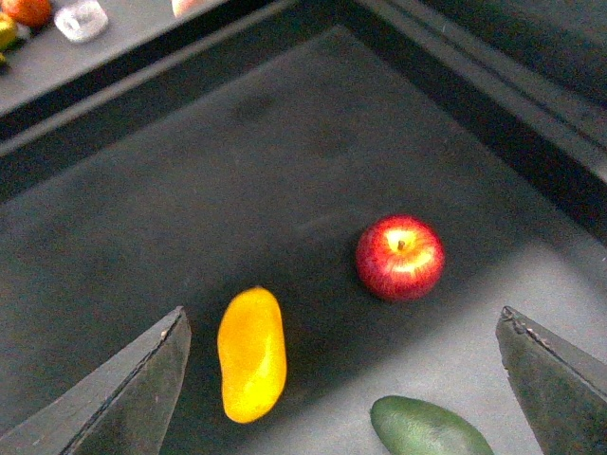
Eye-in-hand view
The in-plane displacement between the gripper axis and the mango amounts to 0.055 m to the left and 0.191 m down.
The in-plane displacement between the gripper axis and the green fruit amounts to 0.084 m to the right and 0.198 m down.
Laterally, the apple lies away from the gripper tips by 0.076 m to the right.
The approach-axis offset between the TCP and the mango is 0.157 m.
